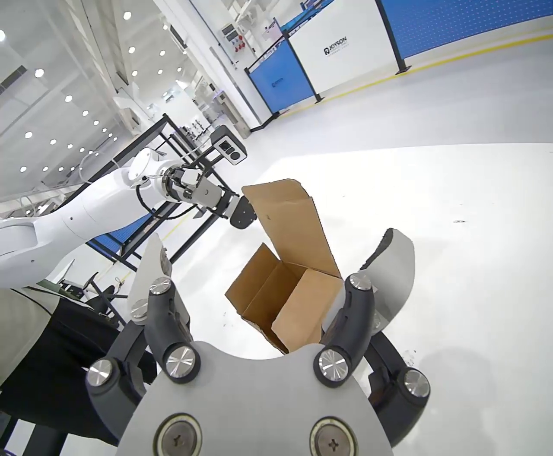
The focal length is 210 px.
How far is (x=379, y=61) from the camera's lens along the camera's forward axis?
2356 millimetres

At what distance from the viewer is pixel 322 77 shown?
299.0cm

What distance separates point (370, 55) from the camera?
2.382 metres

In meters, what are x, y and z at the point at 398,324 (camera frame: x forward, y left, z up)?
(0.195, -0.132, -0.102)

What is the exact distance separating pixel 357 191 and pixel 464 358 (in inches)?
10.80

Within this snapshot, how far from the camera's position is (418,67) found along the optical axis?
2.064 m

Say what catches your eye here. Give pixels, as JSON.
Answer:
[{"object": "carton", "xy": [281, 276]}]

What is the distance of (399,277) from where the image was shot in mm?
73

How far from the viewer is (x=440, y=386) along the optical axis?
0.476 ft

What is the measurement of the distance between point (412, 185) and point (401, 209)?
0.159 feet

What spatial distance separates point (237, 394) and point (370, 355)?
5.4cm

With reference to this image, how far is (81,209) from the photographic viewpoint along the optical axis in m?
0.391

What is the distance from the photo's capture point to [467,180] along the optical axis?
0.809 ft

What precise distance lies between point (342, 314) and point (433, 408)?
0.164 m

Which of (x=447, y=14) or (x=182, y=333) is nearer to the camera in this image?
(x=182, y=333)

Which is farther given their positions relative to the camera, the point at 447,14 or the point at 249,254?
the point at 447,14

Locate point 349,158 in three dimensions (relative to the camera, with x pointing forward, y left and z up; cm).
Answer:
(45.8, -19.2, 14.1)

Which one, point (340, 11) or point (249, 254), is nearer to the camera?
point (249, 254)
